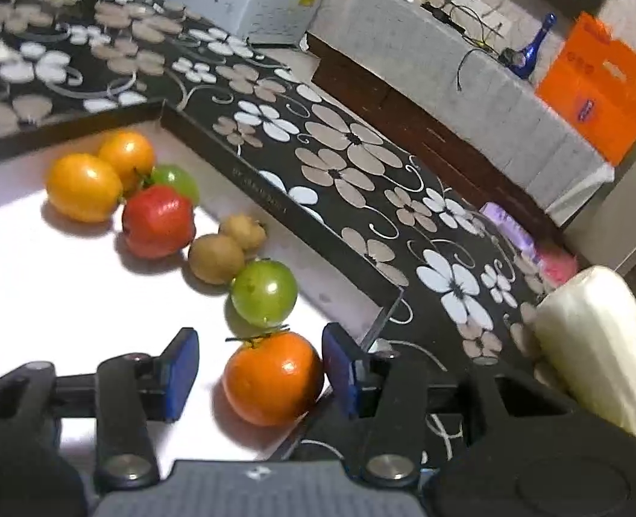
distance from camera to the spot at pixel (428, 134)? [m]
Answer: 1.65 m
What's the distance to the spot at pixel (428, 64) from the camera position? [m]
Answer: 1.54 m
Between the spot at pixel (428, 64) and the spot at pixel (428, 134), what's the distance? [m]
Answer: 0.27 m
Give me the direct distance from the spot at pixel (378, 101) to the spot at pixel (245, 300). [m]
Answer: 1.67 m
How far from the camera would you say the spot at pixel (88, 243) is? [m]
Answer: 0.20 m
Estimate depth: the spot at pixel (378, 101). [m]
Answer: 1.71 m
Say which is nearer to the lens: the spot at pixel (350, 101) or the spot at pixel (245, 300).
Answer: the spot at pixel (245, 300)
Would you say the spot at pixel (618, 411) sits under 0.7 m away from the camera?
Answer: yes
